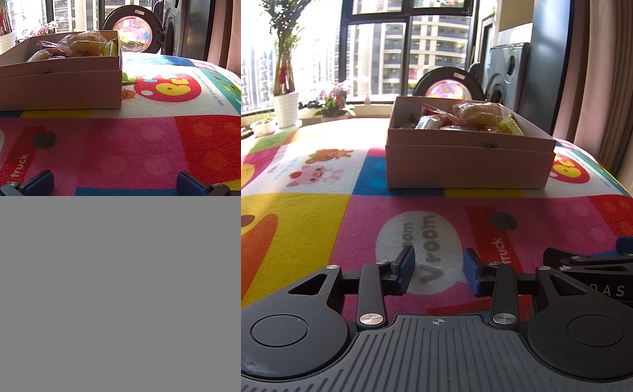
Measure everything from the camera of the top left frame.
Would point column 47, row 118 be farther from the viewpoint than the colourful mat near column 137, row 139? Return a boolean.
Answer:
True
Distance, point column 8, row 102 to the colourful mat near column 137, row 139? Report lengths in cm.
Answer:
The distance is about 18.4 cm.
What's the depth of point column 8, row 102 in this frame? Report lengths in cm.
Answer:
Maybe 23.0 cm.
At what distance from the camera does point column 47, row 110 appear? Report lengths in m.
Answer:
About 0.241 m.
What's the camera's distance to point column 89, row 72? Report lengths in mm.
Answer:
218 mm, roughly.
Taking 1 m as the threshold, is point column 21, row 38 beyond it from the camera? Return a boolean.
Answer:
True
